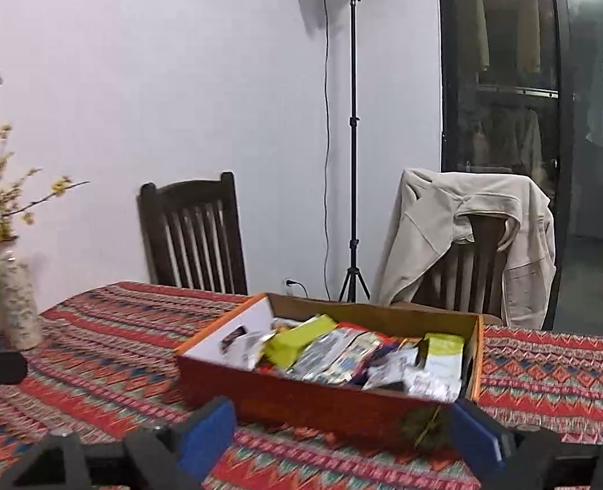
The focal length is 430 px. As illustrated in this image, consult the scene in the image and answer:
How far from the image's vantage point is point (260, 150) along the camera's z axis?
4.903 ft

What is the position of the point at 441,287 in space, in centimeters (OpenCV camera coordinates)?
(44.2, 12.9, 129.8)

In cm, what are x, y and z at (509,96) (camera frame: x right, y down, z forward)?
(96.1, -74.3, 179.0)

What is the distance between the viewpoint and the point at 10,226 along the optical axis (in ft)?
1.931

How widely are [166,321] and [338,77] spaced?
4.710 feet

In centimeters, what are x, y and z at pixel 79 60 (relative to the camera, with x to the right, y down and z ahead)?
(-50.4, -42.9, 80.8)

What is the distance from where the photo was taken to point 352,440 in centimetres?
37.9

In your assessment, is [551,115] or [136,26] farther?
[551,115]

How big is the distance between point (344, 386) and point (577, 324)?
82.39 inches

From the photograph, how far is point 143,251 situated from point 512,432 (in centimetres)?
106.3

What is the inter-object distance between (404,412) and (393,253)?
98.8 centimetres

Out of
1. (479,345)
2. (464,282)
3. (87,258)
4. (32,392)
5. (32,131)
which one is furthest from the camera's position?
(464,282)

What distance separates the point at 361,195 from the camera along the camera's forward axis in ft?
6.183

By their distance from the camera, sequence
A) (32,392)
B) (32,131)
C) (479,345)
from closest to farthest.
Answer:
1. (479,345)
2. (32,392)
3. (32,131)

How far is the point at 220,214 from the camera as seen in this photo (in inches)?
51.24

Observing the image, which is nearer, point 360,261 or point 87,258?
point 87,258

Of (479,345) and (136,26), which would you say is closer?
(479,345)

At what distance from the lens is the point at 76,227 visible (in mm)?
855

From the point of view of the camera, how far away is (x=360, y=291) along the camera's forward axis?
6.481 feet

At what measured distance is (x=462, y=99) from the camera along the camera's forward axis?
6.138 feet

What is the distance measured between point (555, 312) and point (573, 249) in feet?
1.226

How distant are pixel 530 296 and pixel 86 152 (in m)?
1.242

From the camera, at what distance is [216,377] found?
42.3cm
